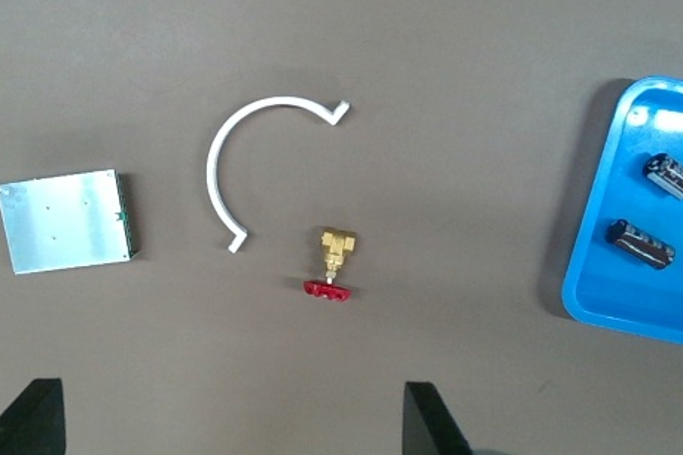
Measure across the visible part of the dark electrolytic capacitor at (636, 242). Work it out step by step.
True span: about 6.9 cm
Endpoints: (609, 226), (669, 261)
Apparent span = sqrt((669 - 609)^2 + (261 - 226)^2) = 69 px
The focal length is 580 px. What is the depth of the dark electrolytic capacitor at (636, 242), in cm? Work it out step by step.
Depth = focal length * true span / apparent span = 580 * 6.9 / 69 = 58.0 cm
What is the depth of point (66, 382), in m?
0.675
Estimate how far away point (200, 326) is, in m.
0.659
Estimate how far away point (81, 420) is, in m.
0.682
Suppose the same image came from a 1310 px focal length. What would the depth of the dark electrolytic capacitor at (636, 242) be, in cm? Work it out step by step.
Depth = focal length * true span / apparent span = 1310 * 6.9 / 69 = 131.0 cm
